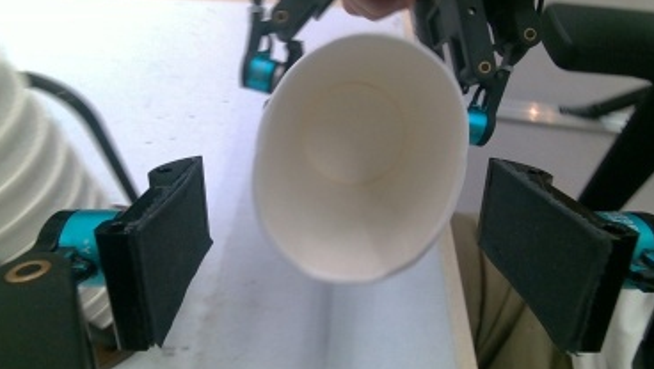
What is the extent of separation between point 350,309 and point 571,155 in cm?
116.9

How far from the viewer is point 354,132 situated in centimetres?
15.9

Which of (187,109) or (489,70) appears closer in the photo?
(489,70)

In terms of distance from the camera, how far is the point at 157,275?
6.9cm

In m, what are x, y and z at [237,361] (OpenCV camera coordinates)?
(-0.050, 0.099, 0.215)

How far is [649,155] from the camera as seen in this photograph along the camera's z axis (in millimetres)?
424

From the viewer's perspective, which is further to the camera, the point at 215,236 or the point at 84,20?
the point at 84,20

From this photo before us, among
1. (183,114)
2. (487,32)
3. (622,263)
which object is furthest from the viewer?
(183,114)

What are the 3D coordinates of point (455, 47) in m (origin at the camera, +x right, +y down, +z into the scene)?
(0.055, -0.059, 0.167)

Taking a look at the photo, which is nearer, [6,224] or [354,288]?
[6,224]

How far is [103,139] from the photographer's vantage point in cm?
17.0

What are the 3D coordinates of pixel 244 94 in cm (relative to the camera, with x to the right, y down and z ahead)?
(-7.5, -8.1, 34.4)

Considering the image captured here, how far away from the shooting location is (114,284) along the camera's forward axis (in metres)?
0.064

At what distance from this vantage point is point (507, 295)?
33.8cm

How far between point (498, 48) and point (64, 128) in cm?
32.5

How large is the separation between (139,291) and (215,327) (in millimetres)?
176

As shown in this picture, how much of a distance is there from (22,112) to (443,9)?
168mm

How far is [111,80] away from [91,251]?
0.337 meters

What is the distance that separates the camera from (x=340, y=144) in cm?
16.2

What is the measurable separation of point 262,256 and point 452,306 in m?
0.123

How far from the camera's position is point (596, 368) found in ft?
0.904

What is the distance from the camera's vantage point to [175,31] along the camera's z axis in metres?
0.399

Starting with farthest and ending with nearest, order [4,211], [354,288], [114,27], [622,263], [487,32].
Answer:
[114,27]
[354,288]
[487,32]
[4,211]
[622,263]
